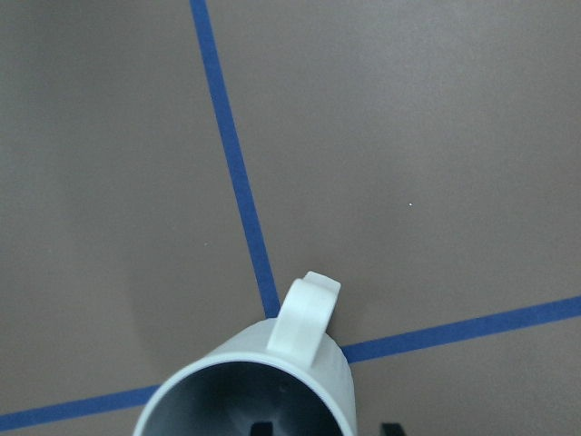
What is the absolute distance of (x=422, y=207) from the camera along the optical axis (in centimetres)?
24.0

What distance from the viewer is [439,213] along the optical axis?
23.9 cm

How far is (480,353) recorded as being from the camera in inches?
9.09

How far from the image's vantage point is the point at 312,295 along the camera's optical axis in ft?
0.64

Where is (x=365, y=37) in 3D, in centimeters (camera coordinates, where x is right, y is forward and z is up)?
(4.4, 25.2, 10.7)

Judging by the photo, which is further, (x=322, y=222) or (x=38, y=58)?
(x=38, y=58)

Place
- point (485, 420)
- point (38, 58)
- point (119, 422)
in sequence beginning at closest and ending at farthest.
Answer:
point (485, 420) → point (119, 422) → point (38, 58)

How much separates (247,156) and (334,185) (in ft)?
0.19

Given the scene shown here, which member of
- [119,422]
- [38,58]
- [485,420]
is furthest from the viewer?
[38,58]

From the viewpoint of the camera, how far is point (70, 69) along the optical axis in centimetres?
28.1

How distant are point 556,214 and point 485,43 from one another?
0.10m

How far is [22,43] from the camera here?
0.29m

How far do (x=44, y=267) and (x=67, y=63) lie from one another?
0.451ft

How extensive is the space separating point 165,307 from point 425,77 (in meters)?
0.21

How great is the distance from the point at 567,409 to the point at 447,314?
0.256ft

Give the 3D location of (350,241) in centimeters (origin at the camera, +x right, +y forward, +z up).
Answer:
(3.5, 24.6, -1.4)

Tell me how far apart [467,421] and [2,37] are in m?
0.39

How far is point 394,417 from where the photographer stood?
23.6 centimetres

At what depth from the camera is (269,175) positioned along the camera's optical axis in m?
0.26

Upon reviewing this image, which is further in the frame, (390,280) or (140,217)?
(140,217)

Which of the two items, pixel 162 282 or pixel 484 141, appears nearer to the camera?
pixel 484 141

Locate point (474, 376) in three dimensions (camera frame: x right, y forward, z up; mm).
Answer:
(100, 231, -88)

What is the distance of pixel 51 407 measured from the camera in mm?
269
